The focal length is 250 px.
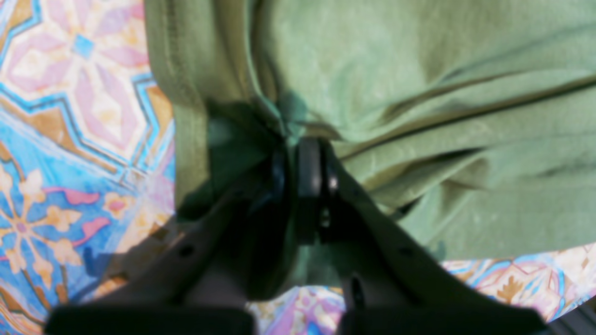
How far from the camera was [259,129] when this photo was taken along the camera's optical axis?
0.11 metres

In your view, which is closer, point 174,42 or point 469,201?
point 174,42

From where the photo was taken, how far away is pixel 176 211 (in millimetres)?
121

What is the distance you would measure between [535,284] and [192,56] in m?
0.23

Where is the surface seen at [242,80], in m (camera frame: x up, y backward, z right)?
(0.035, -0.100, -0.024)

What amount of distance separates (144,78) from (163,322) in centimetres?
10.1

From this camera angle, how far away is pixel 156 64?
0.333 feet

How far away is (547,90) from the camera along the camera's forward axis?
0.12m

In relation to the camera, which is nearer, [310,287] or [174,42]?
[174,42]

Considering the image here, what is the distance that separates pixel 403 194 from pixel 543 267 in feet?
0.39

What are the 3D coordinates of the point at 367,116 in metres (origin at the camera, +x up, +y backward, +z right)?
(0.023, -0.110, 0.028)

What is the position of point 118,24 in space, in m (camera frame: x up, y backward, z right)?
(0.058, -0.099, -0.073)

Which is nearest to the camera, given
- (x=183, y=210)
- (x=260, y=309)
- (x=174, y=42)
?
(x=174, y=42)

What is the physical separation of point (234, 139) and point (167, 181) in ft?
0.13

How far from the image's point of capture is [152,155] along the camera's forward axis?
0.11m

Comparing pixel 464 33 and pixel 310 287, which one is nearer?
pixel 464 33

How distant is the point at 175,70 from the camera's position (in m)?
0.10

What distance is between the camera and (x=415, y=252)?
65 millimetres

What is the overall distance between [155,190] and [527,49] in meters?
0.18

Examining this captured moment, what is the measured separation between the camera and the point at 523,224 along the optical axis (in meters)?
0.13

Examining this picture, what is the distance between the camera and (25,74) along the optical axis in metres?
0.10

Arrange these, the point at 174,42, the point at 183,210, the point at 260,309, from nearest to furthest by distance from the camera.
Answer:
the point at 174,42 → the point at 183,210 → the point at 260,309

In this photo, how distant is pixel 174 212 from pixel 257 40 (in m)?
0.09
